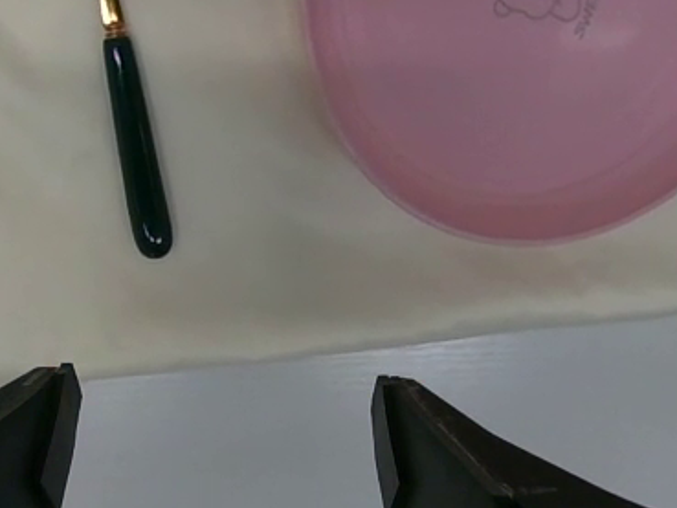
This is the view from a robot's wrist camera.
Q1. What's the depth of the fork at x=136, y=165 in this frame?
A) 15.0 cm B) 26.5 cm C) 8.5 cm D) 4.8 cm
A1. B

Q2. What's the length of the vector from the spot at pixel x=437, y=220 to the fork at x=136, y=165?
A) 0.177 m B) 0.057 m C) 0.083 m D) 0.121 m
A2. D

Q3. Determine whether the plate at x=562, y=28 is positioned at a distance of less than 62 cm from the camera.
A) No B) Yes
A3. B

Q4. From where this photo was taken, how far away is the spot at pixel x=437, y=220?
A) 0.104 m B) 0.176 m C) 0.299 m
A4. C

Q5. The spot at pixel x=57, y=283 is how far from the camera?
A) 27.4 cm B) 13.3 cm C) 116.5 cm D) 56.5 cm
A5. A

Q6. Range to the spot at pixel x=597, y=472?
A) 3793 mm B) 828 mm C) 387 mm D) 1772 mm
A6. C

